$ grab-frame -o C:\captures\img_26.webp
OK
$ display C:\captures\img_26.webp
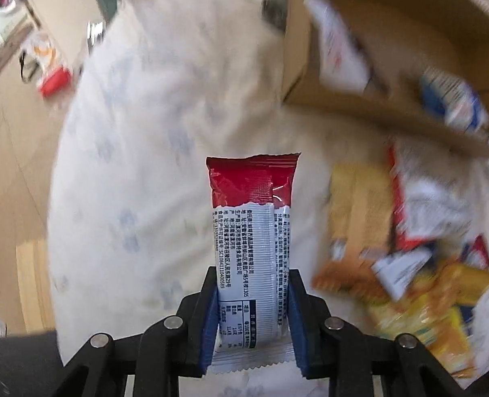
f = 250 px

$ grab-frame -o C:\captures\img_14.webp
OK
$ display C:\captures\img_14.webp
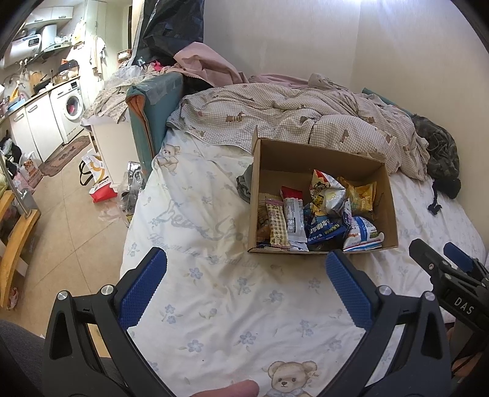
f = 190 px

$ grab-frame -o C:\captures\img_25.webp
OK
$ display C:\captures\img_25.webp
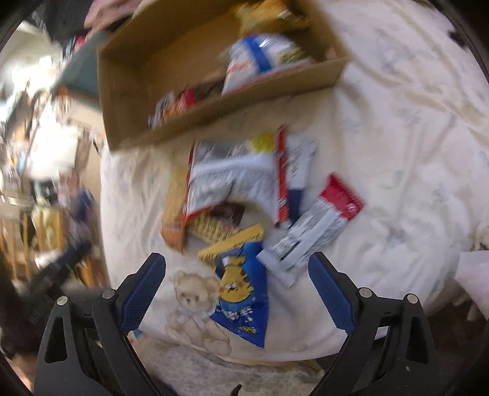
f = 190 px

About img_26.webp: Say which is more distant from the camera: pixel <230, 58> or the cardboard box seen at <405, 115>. pixel <230, 58>
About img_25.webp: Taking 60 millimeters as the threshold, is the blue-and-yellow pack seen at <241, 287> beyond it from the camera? yes
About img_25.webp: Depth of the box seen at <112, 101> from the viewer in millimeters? 199
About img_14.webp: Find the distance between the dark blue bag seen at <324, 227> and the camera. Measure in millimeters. 302
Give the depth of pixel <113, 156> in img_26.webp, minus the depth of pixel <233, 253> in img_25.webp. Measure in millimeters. 42
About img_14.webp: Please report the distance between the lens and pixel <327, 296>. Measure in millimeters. 272
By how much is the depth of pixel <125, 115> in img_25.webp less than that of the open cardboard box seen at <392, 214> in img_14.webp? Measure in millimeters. 66
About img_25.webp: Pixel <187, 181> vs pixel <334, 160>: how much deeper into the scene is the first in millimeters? 43
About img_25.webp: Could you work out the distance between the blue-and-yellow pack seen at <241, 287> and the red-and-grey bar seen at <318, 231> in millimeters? 81
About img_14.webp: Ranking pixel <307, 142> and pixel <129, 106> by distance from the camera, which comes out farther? pixel <307, 142>
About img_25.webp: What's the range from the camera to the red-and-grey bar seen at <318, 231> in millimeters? 152
